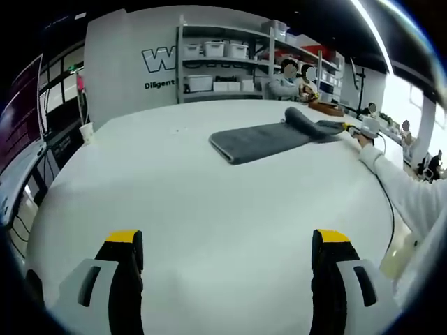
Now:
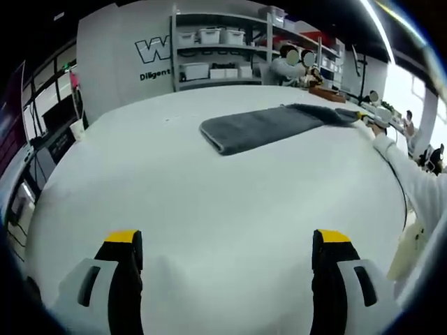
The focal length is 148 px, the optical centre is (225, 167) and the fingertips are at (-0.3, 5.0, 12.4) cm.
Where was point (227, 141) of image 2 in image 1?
[235, 152]
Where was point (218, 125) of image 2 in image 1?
[226, 138]
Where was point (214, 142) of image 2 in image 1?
[224, 152]
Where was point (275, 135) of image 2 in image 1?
[277, 147]
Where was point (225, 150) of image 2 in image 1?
[234, 160]
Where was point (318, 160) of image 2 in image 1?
[314, 170]
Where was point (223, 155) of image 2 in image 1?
[232, 164]
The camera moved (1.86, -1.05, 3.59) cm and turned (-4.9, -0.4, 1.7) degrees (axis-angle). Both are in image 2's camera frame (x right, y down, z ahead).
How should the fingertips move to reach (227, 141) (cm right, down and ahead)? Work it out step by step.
Same point in image 1: (235, 152)
Lens distortion: small
With the camera's turn undone = (235, 152) rotated by (4.9, 0.4, -1.7) degrees = (236, 139)
Parallax in x = 236 − 227 = 9 px, too small to triangulate
Estimated depth ≈ 28.2 cm
Right of the camera = (x − centre x) × depth ÷ focal length = (227 − 225) × 28.2 ÷ 148 = 0.4 cm
Down from the camera = (y − centre y) × depth ÷ focal length = (141 − 167) × 28.2 ÷ 148 = -5.0 cm
Offset = (right, down, depth) − fingertips = (0.4, -5.0, 28.2) − (-0.3, 5.0, 12.4) = (0.7, -10.0, 15.8) cm
Between the fingers? no
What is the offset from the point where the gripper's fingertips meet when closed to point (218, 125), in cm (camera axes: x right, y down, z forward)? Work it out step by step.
Same point in image 1: (226, 138)
Lens distortion: small
With the camera's turn undone = (226, 138) rotated by (4.9, 0.4, -1.7) degrees = (226, 125)
Parallax in x = 226 − 218 = 8 px, too small to triangulate
Estimated depth ≈ 34.6 cm
Right of the camera = (x − centre x) × depth ÷ focal length = (218 − 225) × 34.6 ÷ 148 = -1.6 cm
Down from the camera = (y − centre y) × depth ÷ focal length = (125 − 167) × 34.6 ÷ 148 = -9.8 cm
Offset = (right, down, depth) − fingertips = (-1.6, -9.8, 34.6) − (-0.3, 5.0, 12.4) = (-1.3, -14.8, 22.2) cm
Between the fingers? no
